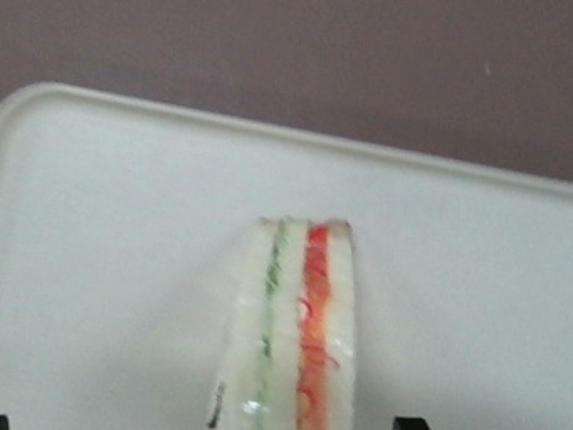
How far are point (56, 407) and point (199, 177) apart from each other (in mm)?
136

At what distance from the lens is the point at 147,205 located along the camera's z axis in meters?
0.33

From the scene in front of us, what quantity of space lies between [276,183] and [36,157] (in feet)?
0.41

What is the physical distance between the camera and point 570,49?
339 millimetres

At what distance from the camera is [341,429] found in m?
0.27

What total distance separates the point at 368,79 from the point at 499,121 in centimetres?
7.0

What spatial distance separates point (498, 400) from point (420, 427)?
20.9 cm

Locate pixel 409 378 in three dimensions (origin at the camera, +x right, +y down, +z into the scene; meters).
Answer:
(0.061, 0.081, 0.326)

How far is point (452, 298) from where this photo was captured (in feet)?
1.08

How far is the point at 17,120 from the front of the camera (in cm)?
32.9

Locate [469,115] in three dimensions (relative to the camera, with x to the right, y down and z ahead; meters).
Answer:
(0.093, -0.051, 0.336)

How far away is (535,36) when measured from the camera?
33.9cm

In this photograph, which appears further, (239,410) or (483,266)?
(483,266)

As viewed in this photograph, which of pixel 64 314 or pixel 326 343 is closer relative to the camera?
pixel 326 343

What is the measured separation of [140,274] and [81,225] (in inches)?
1.54

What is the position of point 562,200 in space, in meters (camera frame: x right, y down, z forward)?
(0.138, -0.007, 0.333)

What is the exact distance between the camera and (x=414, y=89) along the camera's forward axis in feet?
1.10

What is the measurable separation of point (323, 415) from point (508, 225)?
138 millimetres

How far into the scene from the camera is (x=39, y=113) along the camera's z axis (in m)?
0.33

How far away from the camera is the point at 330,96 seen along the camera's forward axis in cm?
33.5
